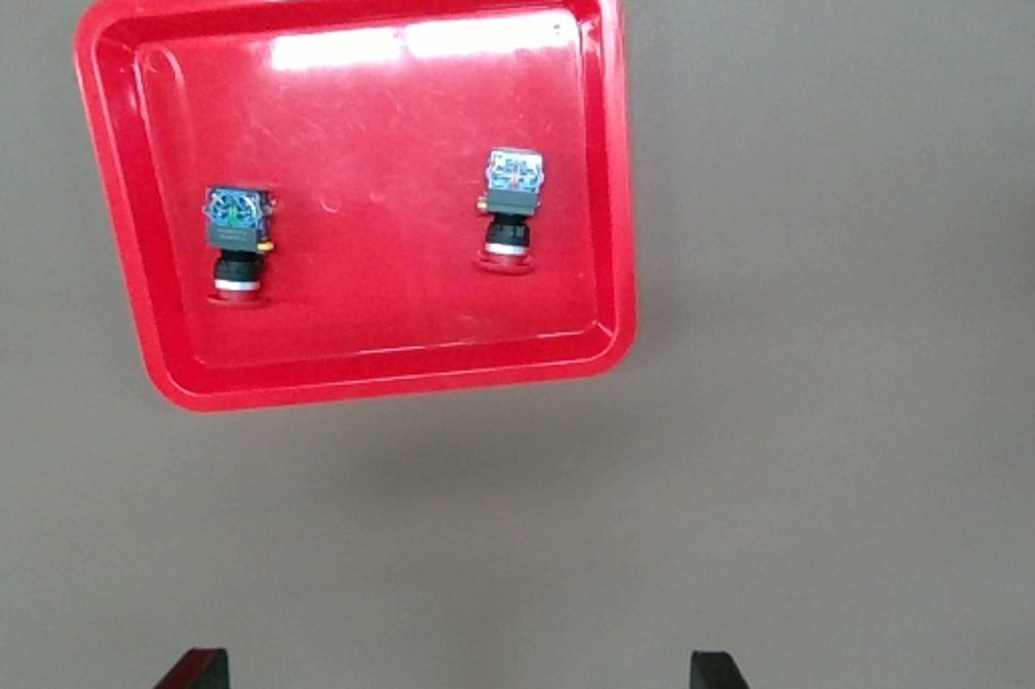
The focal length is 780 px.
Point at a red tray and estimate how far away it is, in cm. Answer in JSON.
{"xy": [355, 93], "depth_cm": 50.2}
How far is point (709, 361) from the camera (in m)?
0.563
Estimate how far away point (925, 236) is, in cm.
54.3
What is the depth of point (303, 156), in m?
0.511
